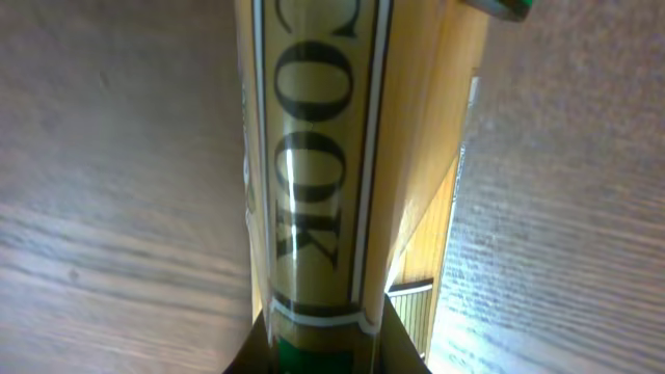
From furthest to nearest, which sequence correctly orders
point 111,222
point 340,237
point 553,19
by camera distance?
1. point 111,222
2. point 553,19
3. point 340,237

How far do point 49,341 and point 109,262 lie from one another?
49 mm

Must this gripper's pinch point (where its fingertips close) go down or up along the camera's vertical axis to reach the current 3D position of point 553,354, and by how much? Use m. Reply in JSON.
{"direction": "down", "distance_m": 0.030}

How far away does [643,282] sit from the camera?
0.383 ft

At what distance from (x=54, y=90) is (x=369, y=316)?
4.53 inches

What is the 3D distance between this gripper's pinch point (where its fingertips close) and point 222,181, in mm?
53

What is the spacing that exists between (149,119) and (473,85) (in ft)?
0.327

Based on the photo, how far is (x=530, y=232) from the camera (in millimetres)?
113

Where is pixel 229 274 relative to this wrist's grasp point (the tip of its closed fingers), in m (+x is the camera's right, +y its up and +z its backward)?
(-0.036, 0.003, -0.027)

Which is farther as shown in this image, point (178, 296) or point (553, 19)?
point (178, 296)

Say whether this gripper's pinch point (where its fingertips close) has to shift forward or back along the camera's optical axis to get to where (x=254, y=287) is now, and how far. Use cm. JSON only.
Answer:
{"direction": "forward", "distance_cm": 2.6}

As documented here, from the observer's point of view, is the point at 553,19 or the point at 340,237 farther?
the point at 553,19

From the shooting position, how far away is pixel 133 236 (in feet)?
0.389

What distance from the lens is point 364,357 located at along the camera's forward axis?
66 millimetres

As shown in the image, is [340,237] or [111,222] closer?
[340,237]

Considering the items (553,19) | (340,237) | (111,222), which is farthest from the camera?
(111,222)

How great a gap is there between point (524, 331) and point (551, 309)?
1.3cm

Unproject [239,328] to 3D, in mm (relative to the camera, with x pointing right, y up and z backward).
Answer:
(-35, -55, -129)

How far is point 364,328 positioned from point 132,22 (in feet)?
0.340

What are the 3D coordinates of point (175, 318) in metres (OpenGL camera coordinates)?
(-0.059, -0.051, -0.129)

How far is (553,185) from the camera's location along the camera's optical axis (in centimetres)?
10.8

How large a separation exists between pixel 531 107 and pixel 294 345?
94 millimetres

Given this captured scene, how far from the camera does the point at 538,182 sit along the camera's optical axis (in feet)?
0.353

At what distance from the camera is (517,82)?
0.323 feet

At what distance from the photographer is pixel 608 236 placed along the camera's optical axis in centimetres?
11.2

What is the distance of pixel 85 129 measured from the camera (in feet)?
0.353

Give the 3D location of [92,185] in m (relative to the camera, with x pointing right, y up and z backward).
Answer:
(-0.080, 0.000, -0.113)
